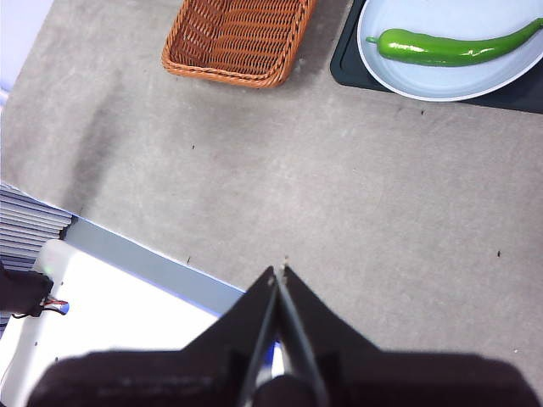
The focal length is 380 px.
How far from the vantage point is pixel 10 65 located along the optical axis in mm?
785

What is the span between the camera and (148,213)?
53.6cm

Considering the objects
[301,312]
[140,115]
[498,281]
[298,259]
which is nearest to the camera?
[301,312]

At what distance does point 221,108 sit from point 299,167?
0.155m

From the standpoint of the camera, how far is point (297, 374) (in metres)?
0.093

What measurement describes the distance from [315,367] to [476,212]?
0.350 meters

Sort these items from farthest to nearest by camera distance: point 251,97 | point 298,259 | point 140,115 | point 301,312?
1. point 140,115
2. point 251,97
3. point 298,259
4. point 301,312

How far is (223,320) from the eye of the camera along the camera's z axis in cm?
9.1

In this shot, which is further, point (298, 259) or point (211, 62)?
point (211, 62)

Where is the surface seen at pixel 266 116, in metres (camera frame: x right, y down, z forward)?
(-0.015, -0.112, 0.498)

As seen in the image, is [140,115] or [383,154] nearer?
[383,154]

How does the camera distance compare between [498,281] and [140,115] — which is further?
[140,115]

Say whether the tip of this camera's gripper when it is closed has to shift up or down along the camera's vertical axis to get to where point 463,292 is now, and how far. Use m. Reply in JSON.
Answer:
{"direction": "down", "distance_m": 0.054}

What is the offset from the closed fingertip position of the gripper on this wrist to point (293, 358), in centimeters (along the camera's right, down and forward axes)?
(0.3, 1.0, -2.6)

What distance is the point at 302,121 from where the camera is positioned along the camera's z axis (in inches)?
18.68

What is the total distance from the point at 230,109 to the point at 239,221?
0.526 ft

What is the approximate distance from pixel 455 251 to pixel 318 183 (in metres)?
0.160

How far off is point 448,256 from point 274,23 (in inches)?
14.50

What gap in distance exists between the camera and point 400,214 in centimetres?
39.9

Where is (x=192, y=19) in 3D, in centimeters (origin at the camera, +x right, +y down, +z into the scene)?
(-11.8, -25.0, 52.7)

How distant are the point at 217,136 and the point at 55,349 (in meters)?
0.404

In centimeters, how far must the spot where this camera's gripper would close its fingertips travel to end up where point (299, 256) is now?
31.1

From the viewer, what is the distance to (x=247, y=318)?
9.2cm

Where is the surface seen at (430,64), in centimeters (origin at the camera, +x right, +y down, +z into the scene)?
(16.2, -14.7, 40.9)

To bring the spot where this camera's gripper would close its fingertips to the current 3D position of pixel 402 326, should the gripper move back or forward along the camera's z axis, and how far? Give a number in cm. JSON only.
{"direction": "forward", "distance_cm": 24.8}

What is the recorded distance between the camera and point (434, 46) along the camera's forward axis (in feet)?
1.294

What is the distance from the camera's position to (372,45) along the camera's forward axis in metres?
0.442
